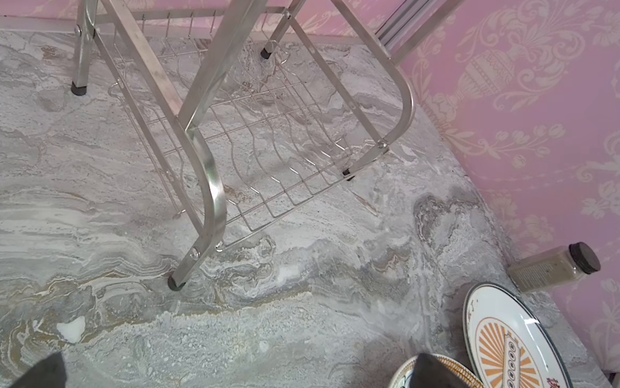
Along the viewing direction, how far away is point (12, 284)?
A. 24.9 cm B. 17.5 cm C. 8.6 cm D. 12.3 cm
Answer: A. 24.9 cm
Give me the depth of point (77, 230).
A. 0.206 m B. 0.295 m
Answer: B. 0.295 m
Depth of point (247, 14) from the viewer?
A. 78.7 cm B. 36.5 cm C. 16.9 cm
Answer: C. 16.9 cm
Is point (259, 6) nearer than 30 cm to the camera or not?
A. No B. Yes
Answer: B. Yes
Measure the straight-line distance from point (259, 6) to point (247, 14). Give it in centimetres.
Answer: 0.7 cm
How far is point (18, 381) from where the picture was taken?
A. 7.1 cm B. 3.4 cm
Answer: A. 7.1 cm
